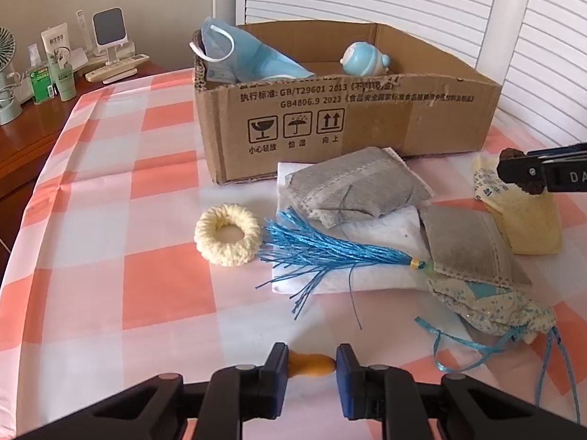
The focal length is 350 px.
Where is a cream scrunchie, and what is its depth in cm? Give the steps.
Location: (219, 252)
Edge pixels: (194, 235), (261, 235)
Apparent size = 261 - 194 = 67 px
Real size ≈ 4.1 cm
Depth = focal length · real size / apparent size = 350 · 4.1 / 67 = 21.4 cm
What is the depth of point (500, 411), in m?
0.07
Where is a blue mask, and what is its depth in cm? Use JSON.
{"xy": [245, 52], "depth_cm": 29.4}
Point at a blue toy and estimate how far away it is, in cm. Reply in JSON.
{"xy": [363, 59], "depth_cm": 34.3}
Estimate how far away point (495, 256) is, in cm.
18.8
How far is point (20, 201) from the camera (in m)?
0.43
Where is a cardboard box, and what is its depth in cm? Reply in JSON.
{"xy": [431, 103], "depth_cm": 24.8}
